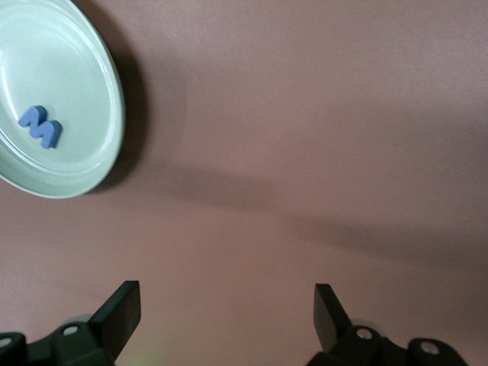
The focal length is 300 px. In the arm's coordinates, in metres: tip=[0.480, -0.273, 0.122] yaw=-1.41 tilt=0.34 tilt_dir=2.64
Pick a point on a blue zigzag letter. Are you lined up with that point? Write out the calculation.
Blue zigzag letter: at (48, 130)
Going straight down, the gripper lands at: (263, 206)
Error right in the image ≈ -0.212 m
Error up in the image ≈ 0.071 m
Image right, in the arm's axes = (cos(yaw), sin(yaw)) = (cos(-1.41), sin(-1.41)) = (0.160, -0.987)
Image up, in the arm's axes = (-sin(yaw), cos(yaw)) = (0.987, 0.160)
Move = error right × image right + error up × image up = -0.212 × (0.160, -0.987) + 0.071 × (0.987, 0.160) = (0.036, 0.221) m
New position = tip + move = (0.480, -0.273) + (0.036, 0.221) = (0.516, -0.052) m
Distance to move = √(0.036² + 0.221²) = 0.224 m
Lined up (within 0.02 m)? 0.224 ≥ 0.02, so no
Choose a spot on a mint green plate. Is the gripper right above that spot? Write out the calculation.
Mint green plate: at (56, 64)
Going straight down, the gripper lands at: (263, 206)
Error right in the image ≈ -0.194 m
Error up in the image ≈ 0.131 m
Image right, in the arm's axes = (cos(yaw), sin(yaw)) = (cos(-1.41), sin(-1.41)) = (0.160, -0.987)
Image up, in the arm's axes = (-sin(yaw), cos(yaw)) = (0.987, 0.160)
Move = error right × image right + error up × image up = -0.194 × (0.160, -0.987) + 0.131 × (0.987, 0.160) = (0.098, 0.212) m
New position = tip + move = (0.480, -0.273) + (0.098, 0.212) = (0.578, -0.061) m
Distance to move = √(0.098² + 0.212²) = 0.234 m
Lined up (within 0.02 m)? 0.234 ≥ 0.02, so no
